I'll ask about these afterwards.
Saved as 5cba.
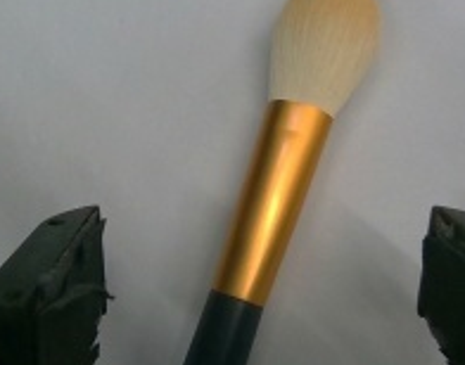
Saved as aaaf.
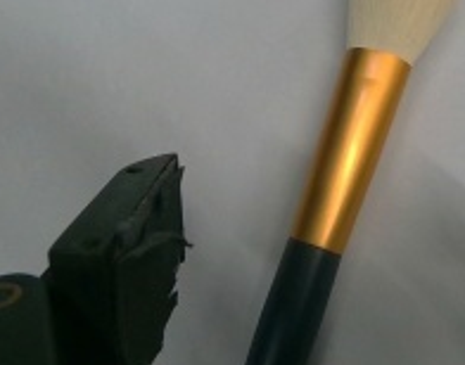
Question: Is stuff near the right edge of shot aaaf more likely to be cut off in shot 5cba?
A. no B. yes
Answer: A

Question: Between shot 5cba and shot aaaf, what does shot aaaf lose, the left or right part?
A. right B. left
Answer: A

